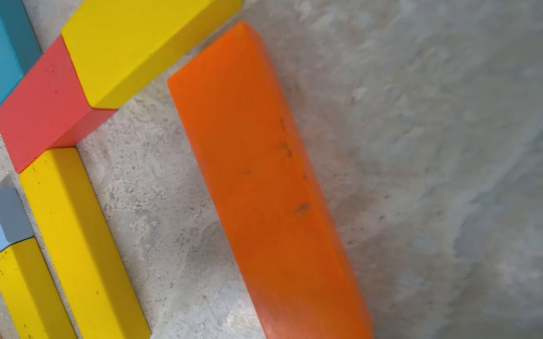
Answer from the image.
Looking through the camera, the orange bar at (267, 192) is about 8 cm away.
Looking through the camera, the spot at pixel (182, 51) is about 10 cm away.
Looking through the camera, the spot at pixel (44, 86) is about 10 cm away.
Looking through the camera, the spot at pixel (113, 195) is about 12 cm away.
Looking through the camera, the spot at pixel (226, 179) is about 9 cm away.
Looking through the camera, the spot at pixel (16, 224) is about 13 cm away.
